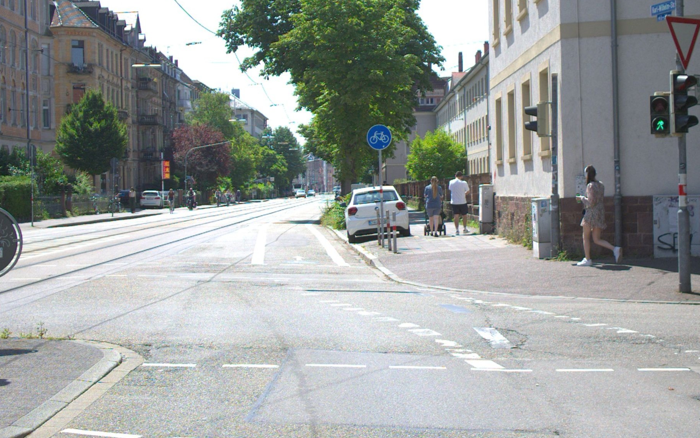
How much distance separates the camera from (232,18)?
61156 mm

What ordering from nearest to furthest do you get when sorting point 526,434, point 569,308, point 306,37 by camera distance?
point 526,434, point 569,308, point 306,37

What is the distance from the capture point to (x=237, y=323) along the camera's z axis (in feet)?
47.4

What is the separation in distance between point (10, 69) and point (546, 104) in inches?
2283

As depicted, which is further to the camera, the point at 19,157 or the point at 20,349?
the point at 19,157

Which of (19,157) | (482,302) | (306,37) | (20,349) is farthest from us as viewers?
(19,157)

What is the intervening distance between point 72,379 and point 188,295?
27.6 ft

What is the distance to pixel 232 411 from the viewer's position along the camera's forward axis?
9.17 m

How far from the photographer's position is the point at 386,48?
5279 cm

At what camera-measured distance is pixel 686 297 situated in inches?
708

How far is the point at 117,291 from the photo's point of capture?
746 inches

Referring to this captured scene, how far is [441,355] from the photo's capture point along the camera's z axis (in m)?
12.2

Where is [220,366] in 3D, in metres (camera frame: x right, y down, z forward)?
(-1.11, 1.26, 11.30)

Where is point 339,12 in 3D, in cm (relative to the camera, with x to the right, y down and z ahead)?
(-41, -802, 5149)

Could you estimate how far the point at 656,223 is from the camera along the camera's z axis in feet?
74.6

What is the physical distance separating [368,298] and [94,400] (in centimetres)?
902

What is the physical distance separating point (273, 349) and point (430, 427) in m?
3.81

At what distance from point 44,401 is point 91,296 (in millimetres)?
9175

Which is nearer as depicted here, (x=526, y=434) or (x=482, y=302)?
(x=526, y=434)

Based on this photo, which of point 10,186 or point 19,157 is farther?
point 19,157

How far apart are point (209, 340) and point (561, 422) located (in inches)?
193

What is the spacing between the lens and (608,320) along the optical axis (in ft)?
49.2

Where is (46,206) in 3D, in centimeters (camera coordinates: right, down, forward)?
(-1359, -54, 5906)
